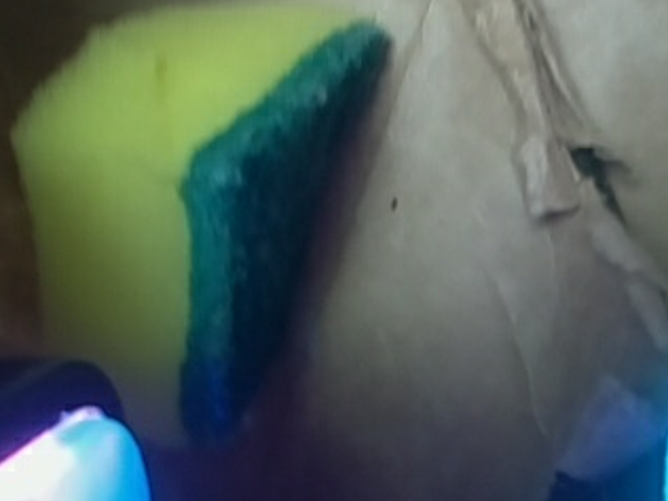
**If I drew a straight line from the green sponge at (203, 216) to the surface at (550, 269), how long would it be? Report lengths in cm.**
4.6 centimeters

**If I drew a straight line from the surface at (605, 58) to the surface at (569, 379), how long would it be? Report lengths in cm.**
4.5 centimeters

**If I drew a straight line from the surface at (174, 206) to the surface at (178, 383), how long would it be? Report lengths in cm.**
2.6 centimeters

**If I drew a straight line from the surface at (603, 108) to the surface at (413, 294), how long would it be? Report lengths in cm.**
3.8 centimeters

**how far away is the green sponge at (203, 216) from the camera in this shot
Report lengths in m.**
0.076 meters

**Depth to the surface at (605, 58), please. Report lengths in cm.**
9.4 centimeters

